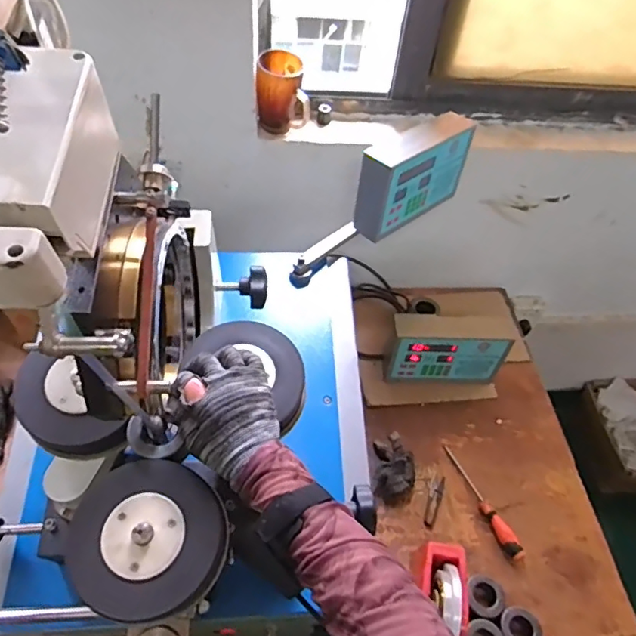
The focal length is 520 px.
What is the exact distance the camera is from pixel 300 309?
0.868m

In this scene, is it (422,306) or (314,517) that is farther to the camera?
(422,306)

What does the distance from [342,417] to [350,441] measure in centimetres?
3.9

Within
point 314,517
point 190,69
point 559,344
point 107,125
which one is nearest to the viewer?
point 107,125

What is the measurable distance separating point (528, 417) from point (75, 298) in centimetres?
89.3

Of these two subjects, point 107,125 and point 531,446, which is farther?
point 531,446

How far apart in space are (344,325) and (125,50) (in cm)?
54.4

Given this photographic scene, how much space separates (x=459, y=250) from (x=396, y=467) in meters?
0.519

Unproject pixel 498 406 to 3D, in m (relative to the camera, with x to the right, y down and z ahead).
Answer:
(0.363, 0.179, 1.039)

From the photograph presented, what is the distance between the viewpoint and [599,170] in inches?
39.46

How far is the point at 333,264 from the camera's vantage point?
92.2 centimetres

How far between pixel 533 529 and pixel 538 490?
0.238 feet

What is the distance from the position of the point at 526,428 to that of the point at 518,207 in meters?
0.452

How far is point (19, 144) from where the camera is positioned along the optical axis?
22.2cm

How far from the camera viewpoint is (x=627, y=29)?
2.972ft

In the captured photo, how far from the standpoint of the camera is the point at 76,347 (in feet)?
0.989

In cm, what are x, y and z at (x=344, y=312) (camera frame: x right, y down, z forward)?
(4.4, -1.0, 86.8)

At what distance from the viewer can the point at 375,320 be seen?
1121mm

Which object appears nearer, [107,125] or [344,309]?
[107,125]

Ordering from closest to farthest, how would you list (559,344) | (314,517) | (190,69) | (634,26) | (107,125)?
(107,125) < (314,517) < (190,69) < (634,26) < (559,344)

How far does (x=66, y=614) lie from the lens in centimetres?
51.5

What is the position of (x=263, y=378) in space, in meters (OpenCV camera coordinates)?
(-0.054, 0.060, 0.512)

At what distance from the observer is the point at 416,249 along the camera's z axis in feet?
3.701
